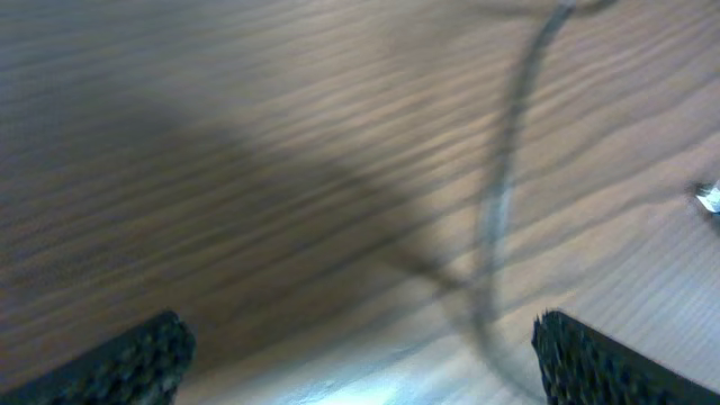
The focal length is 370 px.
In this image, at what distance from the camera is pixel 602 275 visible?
172 mm

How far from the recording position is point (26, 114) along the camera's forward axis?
116mm

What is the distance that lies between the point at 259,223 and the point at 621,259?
0.564ft

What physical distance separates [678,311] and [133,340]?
9.23 inches

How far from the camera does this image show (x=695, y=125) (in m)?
0.215

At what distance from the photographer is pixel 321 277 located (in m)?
0.133

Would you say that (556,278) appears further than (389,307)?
Yes

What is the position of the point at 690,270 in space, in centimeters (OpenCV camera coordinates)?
(17.2, 3.6, 19.0)

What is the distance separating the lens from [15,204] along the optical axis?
0.110 metres

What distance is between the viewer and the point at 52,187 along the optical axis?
114mm

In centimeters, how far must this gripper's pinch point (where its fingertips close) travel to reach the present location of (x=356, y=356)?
4.2

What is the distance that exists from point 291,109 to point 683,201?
0.215 m

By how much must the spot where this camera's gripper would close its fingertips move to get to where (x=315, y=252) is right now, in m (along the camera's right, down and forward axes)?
(-0.016, -0.015, 0.039)

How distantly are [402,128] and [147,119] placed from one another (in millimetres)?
96

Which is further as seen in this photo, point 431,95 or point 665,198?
point 665,198

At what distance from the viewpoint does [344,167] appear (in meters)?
0.144

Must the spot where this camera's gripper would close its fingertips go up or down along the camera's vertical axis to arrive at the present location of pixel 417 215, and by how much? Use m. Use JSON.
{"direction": "up", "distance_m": 0.028}

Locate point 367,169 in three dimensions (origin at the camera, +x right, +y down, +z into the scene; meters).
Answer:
(0.002, -0.013, 0.147)

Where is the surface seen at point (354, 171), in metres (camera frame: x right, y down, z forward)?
(-0.003, -0.012, 0.145)

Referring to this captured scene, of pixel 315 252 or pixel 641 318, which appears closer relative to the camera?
pixel 315 252

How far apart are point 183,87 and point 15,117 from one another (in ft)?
0.166

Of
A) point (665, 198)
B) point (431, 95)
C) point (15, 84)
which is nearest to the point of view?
point (15, 84)

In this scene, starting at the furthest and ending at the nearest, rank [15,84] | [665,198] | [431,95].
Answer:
[665,198] > [431,95] > [15,84]

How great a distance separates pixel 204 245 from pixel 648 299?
20.5cm

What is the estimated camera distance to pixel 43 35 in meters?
0.122

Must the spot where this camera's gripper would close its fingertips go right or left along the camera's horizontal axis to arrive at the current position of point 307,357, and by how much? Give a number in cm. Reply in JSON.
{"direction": "left", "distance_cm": 1.8}

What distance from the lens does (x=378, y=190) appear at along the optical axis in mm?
146
